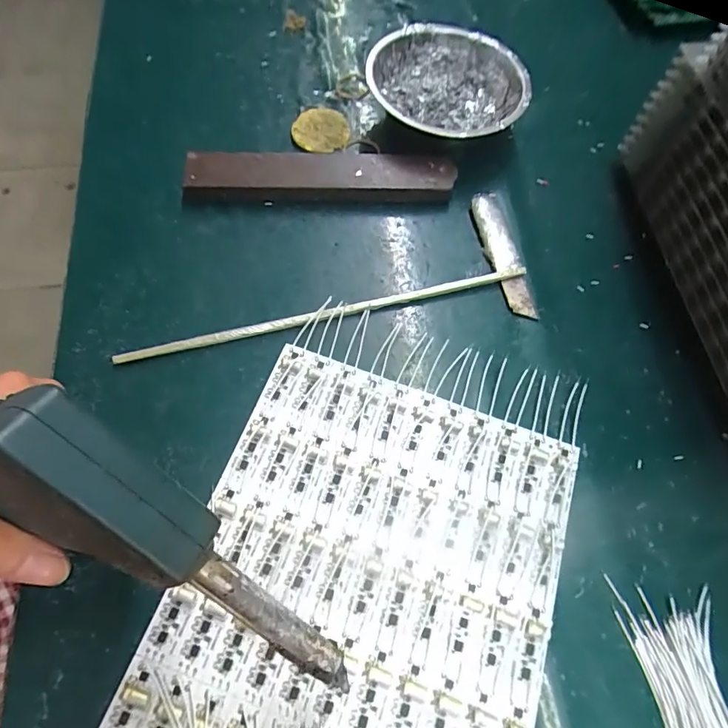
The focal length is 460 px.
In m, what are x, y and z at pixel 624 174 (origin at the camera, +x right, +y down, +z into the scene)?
(0.208, -0.151, 0.365)

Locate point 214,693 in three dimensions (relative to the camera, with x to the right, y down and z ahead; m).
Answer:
(-0.073, 0.161, 0.223)

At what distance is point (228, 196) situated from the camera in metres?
0.341

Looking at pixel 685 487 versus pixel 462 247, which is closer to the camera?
pixel 685 487

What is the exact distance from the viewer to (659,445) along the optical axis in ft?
0.943

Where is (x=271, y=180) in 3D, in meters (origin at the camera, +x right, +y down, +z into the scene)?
(-0.067, -0.133, 0.330)

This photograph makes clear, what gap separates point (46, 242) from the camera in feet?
4.618

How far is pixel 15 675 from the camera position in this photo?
0.223 m

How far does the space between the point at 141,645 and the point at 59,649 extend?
0.041 metres

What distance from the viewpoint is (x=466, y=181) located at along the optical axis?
343 millimetres

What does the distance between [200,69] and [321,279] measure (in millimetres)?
413

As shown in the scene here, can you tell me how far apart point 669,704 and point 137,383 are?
34.1 cm

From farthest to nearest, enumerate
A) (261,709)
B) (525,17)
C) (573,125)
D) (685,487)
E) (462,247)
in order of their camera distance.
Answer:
(525,17)
(573,125)
(462,247)
(685,487)
(261,709)

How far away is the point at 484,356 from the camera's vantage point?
301 mm

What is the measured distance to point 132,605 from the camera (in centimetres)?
23.7

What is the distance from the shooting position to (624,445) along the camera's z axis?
0.942ft

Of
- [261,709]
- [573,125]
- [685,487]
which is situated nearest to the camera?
[261,709]

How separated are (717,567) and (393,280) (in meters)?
0.259

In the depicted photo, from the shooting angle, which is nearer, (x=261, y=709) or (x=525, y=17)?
(x=261, y=709)

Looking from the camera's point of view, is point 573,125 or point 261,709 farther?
point 573,125

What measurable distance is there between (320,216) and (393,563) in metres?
0.246

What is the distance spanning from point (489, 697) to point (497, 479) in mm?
108

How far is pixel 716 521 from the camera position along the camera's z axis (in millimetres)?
271
